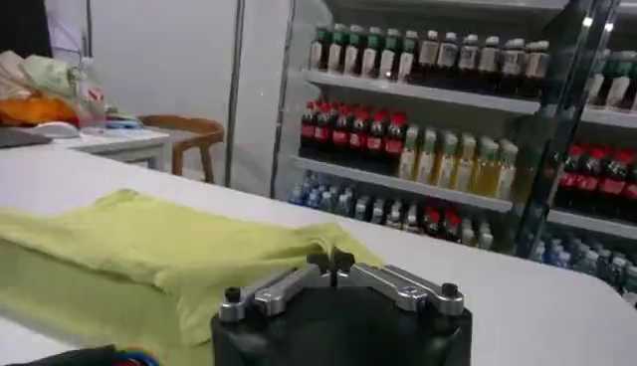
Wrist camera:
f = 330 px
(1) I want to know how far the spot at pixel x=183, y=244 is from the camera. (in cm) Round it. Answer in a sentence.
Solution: The spot at pixel x=183, y=244 is at a depth of 43 centimeters.
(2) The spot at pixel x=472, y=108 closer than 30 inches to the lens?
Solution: No.
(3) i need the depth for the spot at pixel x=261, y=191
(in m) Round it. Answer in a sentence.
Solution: From the viewpoint of this photo, the spot at pixel x=261, y=191 is 2.18 meters away.
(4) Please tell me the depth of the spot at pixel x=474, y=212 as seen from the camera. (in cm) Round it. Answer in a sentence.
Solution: The spot at pixel x=474, y=212 lies at roughly 142 centimeters from the camera.
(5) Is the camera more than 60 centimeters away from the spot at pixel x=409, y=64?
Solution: Yes.
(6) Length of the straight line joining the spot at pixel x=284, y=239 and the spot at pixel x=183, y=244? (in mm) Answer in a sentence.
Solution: Taking depth into account, the spot at pixel x=284, y=239 and the spot at pixel x=183, y=244 are 133 millimeters apart.
